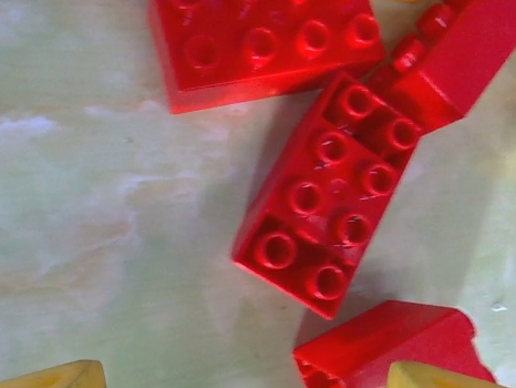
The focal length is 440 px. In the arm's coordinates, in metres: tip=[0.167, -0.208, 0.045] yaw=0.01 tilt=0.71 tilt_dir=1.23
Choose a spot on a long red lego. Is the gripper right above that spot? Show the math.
Long red lego: pixel (248, 34)
Going straight down, the gripper lands at: (213, 338)
Offset right in the picture ≈ 0.002 m
Offset up in the picture ≈ 0.080 m
Picture right, in the arm's axes = (cos(yaw), sin(yaw)) = (cos(0.01), sin(0.01)) = (1.000, 0.010)
Picture up, in the arm's axes = (-sin(yaw), cos(yaw)) = (-0.010, 1.000)
Move = offset right × picture right + offset up × picture up = 0.002 × (1.000, 0.010) + 0.080 × (-0.010, 1.000) = (0.001, 0.080) m
Target = tip + move = (0.167, -0.208) + (0.001, 0.080) = (0.168, -0.128) m
Length of the move = √(0.001² + 0.080²) = 0.080 m
Lined up (within 0.02 m)? 0.080 ≥ 0.02, so no
